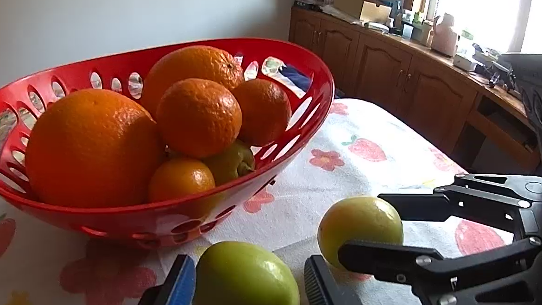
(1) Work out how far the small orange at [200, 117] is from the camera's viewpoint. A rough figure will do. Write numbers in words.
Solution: Five inches.
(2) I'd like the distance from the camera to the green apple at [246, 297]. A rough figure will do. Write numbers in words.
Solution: Five inches.
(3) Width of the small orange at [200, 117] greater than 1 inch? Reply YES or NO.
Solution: YES.
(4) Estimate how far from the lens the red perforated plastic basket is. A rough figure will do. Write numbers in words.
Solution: Four inches.
